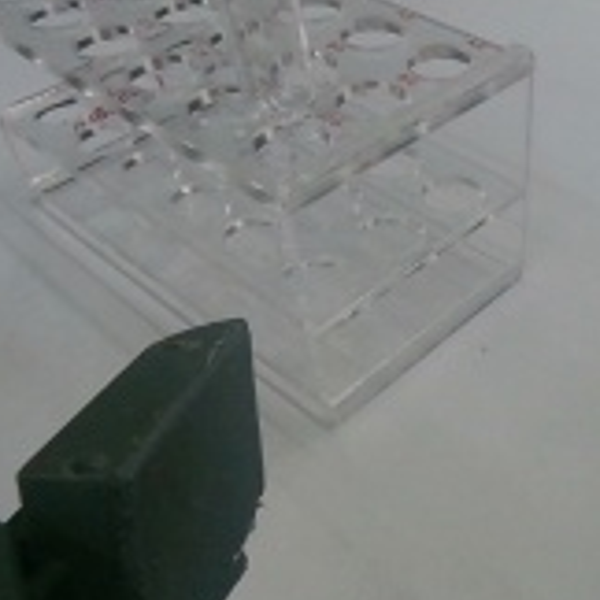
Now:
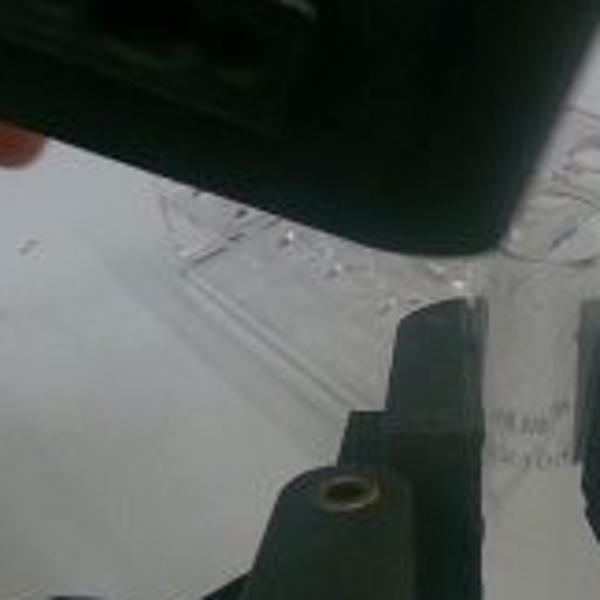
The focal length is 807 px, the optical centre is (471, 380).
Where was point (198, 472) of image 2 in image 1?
[42, 407]
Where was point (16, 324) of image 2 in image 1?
out of view
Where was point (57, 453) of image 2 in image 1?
out of view
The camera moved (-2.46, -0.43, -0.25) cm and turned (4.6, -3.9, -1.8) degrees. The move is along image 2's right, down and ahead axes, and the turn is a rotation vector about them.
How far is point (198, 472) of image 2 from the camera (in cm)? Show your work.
Same point in image 1: (42, 407)
Lens distortion: small
Without the rotation = (42, 407) rotated by (-4.6, 3.9, 1.8) degrees = (107, 458)
Disparity in x = 107 - 198 = -91 px
Pixels from centre = 107 - 471 = -364 px
Depth = (focal length * move right - pixels from centre * move ahead) / disparity = (807 * (-2.46) - (-364) * (-0.25)) / (-91) = (-1985.22 - 91) / (-91) = -2076.22 / (-91) = 22.8 cm
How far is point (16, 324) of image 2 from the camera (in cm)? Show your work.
Same point in image 1: out of view, so can't triangulate
Estimated depth ~ 27.0 cm
